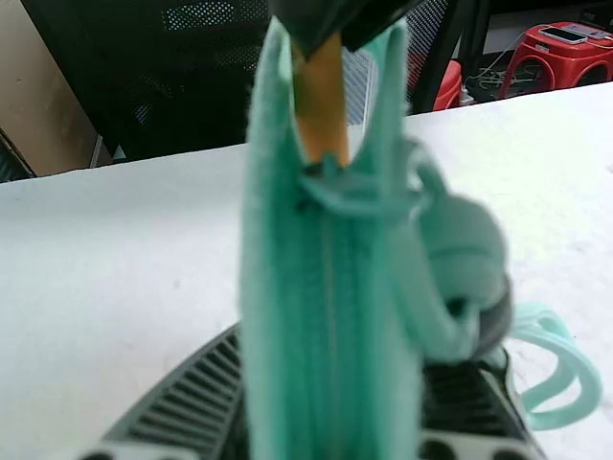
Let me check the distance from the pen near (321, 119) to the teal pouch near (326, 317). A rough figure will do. Around 4 cm.
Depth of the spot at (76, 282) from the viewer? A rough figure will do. Around 34 cm.
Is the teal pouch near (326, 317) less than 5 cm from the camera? No.
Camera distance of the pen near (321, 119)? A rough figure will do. Around 10 cm.
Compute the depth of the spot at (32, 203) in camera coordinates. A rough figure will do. Around 42 cm.
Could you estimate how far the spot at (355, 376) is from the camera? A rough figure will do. Around 8 cm.
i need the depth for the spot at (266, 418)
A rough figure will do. Around 8 cm.
